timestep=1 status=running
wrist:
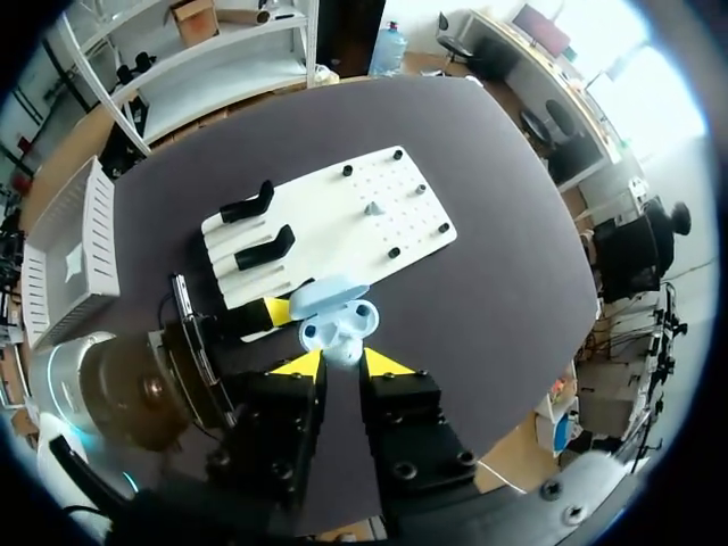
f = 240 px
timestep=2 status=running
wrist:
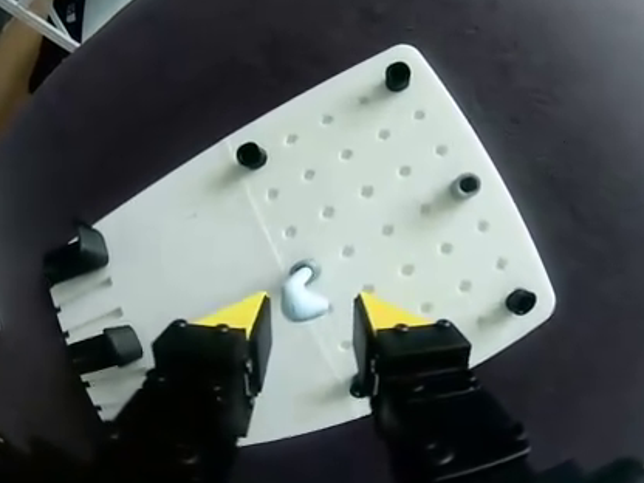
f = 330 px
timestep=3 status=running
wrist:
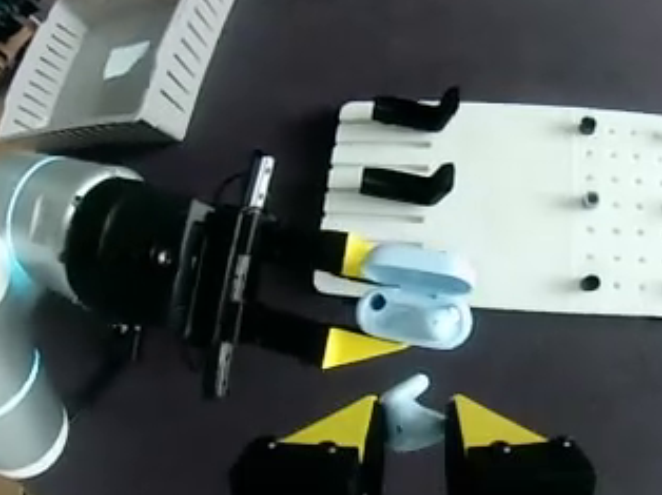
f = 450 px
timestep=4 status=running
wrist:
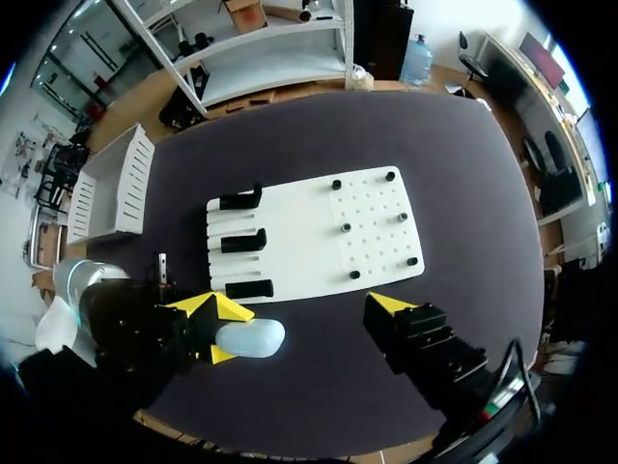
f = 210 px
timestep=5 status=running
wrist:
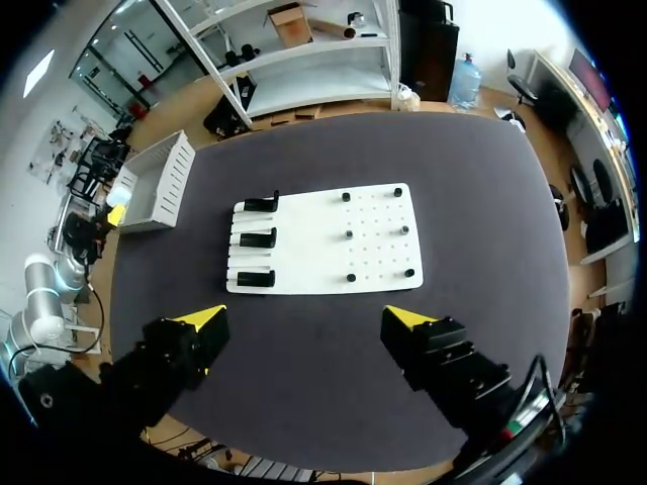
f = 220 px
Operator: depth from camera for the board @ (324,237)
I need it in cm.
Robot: 31.1 cm.
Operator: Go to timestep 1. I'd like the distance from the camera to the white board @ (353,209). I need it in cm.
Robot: 28.7 cm.
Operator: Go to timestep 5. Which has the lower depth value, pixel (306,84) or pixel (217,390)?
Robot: Pixel (217,390).
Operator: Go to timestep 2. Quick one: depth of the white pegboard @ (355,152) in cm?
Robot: 14.8 cm.
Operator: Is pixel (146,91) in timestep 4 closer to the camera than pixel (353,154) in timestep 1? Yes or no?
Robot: No.
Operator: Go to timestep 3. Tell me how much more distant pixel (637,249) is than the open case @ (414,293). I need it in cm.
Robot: 6.8 cm.
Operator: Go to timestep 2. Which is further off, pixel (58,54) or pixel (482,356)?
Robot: Pixel (58,54).
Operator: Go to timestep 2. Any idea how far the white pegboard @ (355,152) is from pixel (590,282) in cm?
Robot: 14.8 cm.
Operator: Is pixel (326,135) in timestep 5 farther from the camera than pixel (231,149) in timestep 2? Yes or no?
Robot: Yes.
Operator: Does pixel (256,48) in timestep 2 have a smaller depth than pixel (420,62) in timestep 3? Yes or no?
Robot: Yes.
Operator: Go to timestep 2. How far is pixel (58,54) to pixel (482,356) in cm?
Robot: 177.9 cm.
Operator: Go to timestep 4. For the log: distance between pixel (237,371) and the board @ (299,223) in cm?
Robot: 24.4 cm.
